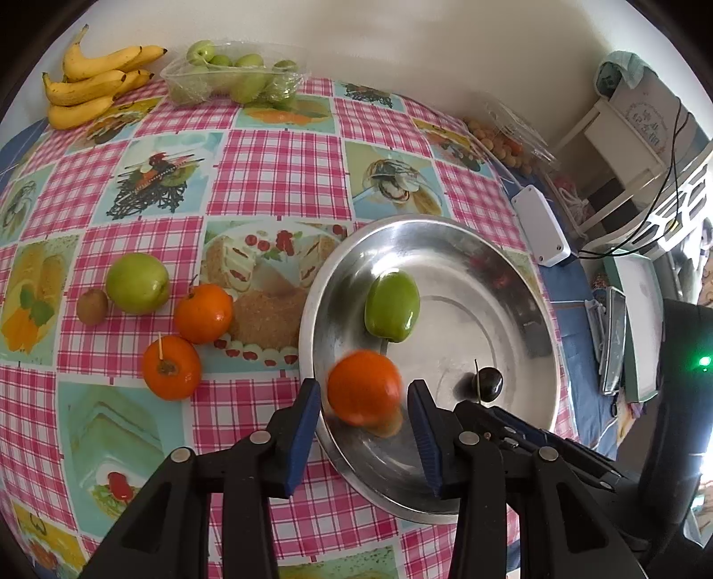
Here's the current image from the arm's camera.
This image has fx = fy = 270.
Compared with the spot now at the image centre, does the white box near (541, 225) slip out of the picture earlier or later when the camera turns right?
later
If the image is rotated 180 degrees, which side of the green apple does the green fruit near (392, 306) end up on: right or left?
left
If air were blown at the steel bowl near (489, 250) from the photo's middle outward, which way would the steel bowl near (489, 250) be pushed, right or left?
right
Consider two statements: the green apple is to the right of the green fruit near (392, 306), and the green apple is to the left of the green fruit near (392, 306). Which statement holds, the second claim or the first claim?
the second claim
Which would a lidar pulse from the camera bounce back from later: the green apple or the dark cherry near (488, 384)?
the dark cherry
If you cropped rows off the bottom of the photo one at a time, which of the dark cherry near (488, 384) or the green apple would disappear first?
the dark cherry
